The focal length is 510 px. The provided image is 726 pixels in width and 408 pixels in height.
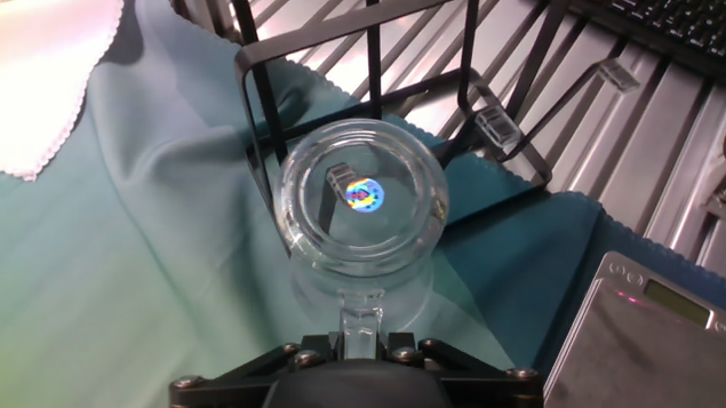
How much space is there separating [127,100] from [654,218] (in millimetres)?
408

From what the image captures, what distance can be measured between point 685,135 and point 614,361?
0.694 feet

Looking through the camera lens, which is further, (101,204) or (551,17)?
(101,204)

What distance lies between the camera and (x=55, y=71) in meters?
0.418

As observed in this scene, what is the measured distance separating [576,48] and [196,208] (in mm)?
352

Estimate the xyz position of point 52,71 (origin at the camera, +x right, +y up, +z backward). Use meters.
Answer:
(-0.250, 0.107, -0.418)

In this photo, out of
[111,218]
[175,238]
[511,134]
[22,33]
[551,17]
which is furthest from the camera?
[22,33]

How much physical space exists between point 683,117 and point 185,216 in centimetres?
39.9

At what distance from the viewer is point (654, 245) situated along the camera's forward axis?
1.207 feet

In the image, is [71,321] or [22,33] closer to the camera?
[71,321]

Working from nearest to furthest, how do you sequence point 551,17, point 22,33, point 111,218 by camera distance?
point 551,17 → point 111,218 → point 22,33

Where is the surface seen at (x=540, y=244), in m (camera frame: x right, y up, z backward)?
(0.123, -0.028, -0.360)

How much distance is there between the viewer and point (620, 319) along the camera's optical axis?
0.331 metres

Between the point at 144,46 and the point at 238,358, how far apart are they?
0.909 ft

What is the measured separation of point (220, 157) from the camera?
379 millimetres

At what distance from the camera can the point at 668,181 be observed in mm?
398

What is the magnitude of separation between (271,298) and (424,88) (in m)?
0.213

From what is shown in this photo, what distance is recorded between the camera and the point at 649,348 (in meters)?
0.323

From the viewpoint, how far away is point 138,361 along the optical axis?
322mm

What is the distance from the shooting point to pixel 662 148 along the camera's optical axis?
0.412 m

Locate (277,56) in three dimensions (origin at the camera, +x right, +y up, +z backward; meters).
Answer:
(-0.038, 0.065, -0.229)

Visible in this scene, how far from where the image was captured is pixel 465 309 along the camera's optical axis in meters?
0.340

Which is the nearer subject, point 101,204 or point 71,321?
point 71,321
